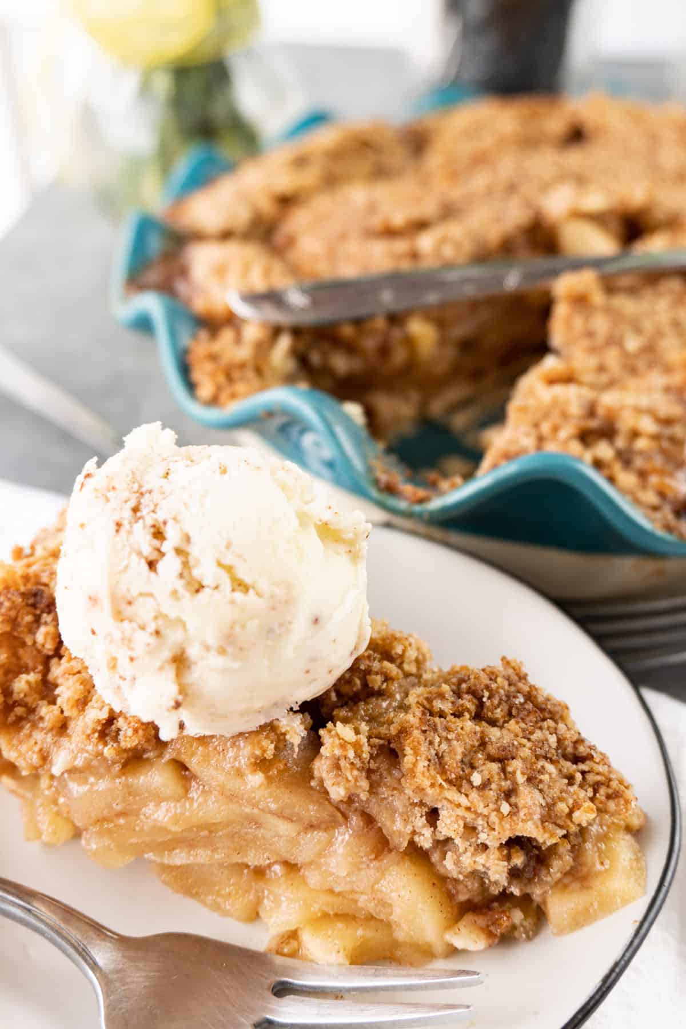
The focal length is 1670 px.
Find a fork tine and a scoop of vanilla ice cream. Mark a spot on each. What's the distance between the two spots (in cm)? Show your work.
Fork tine: at (368, 977), depth: about 29.0 cm
Scoop of vanilla ice cream: at (208, 583), depth: about 28.5 cm
Difference in the image plane: about 7.4 cm
Depth difference = 29.0 - 28.5 = 0.5 cm
Straight-line distance = sqrt(difference in the image plane^2 + depth difference^2) = sqrt(7.4^2 + 0.5^2) = 7.4 cm
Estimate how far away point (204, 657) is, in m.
0.29
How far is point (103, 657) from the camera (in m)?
0.29
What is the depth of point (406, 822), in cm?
29.3
